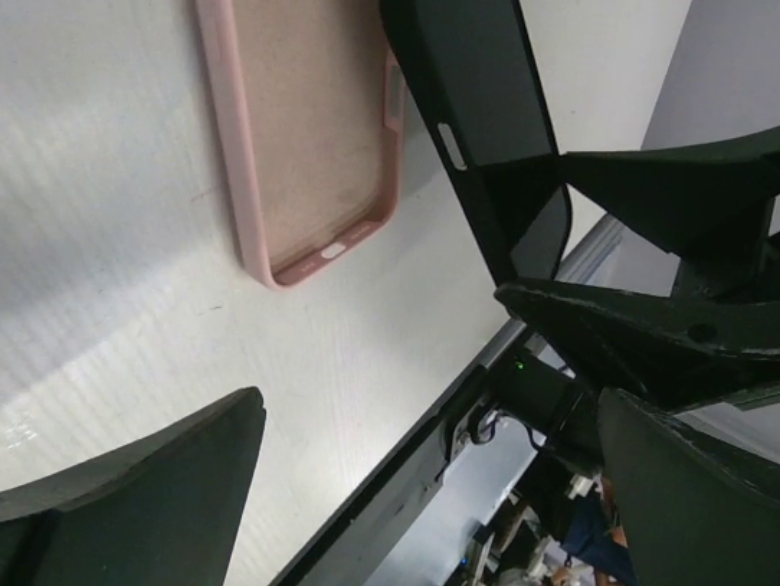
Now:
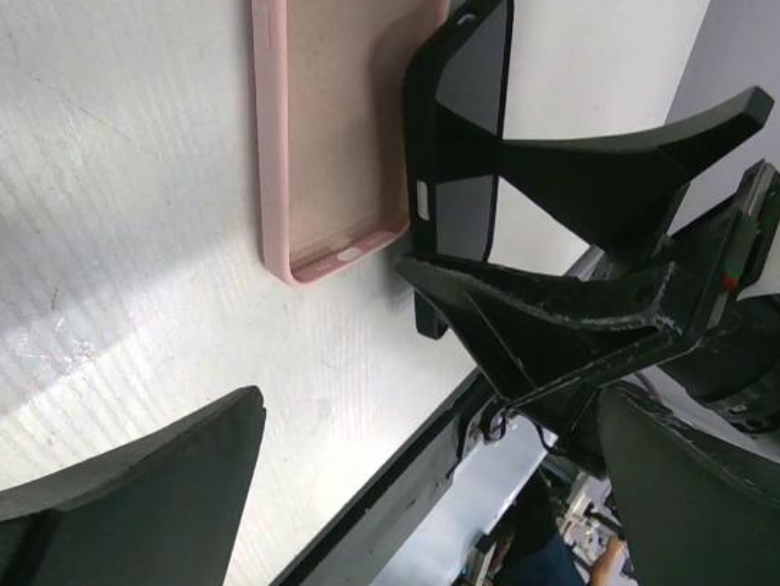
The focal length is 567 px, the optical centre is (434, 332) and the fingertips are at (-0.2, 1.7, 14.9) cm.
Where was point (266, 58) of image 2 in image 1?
[220, 67]
